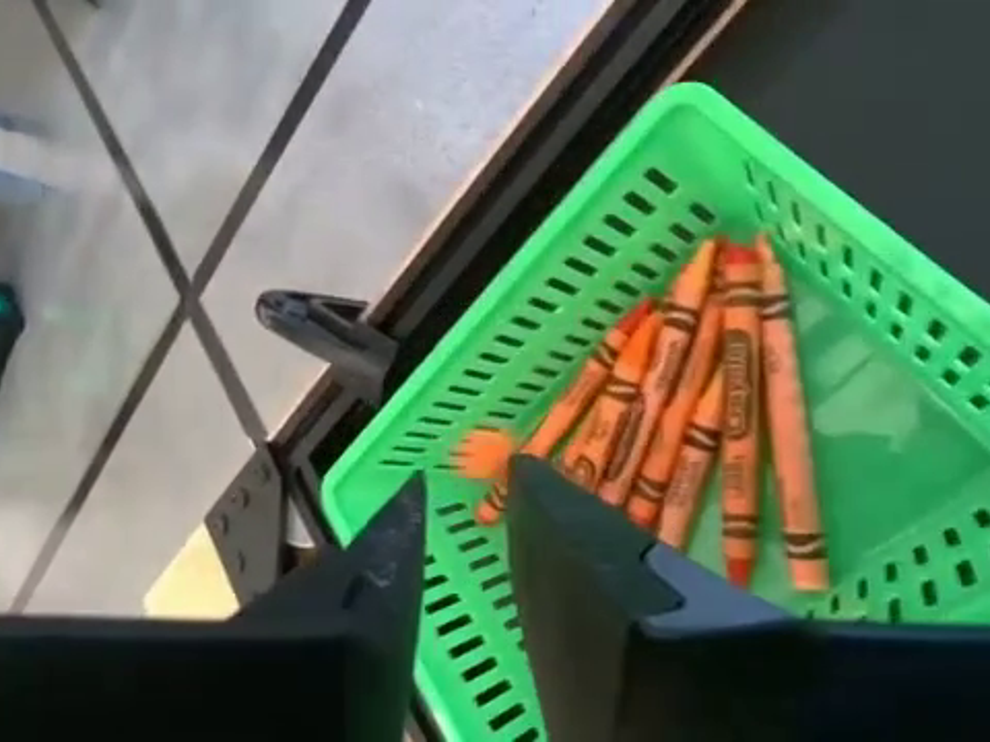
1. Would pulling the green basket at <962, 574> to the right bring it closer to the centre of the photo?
No
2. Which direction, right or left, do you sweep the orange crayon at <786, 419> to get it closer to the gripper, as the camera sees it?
Left
